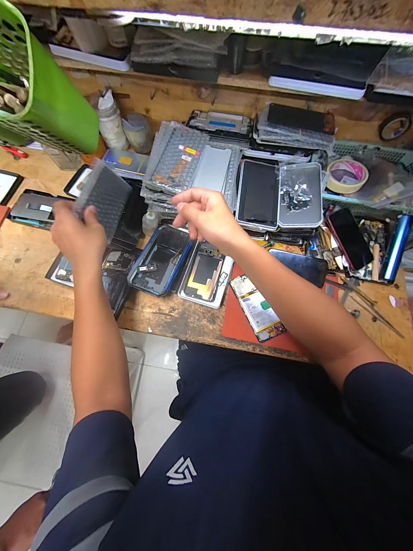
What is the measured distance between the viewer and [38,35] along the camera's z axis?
407 millimetres

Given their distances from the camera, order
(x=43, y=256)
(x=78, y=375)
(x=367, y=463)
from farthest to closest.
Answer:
(x=43, y=256) > (x=78, y=375) > (x=367, y=463)

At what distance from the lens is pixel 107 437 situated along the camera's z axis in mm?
267

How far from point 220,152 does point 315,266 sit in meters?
0.341

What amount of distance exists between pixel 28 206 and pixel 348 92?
765 mm

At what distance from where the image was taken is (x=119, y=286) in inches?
17.41

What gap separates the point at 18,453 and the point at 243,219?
3.096ft

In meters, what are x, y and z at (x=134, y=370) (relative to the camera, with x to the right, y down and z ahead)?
(-0.368, 0.489, 0.996)

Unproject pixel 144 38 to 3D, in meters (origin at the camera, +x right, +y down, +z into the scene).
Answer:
(-0.112, -0.426, 0.347)

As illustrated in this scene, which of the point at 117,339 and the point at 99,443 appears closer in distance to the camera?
the point at 99,443

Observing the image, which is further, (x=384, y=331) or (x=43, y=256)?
(x=43, y=256)

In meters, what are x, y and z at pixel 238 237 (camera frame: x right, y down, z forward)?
(0.049, -0.059, 0.299)

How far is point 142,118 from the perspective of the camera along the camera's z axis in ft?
1.708

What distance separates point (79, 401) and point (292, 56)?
2.218 ft

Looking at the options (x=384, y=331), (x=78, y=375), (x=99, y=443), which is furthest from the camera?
(x=384, y=331)

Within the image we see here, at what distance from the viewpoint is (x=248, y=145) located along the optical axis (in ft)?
1.606

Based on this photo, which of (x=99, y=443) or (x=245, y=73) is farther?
(x=245, y=73)

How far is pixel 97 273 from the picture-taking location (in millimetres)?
334

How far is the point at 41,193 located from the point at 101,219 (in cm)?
28.6

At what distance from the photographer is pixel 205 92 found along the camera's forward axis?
1.517 ft

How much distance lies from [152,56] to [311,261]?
52.6 centimetres

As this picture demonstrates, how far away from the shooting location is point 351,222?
1.578 feet

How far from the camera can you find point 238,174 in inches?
19.10
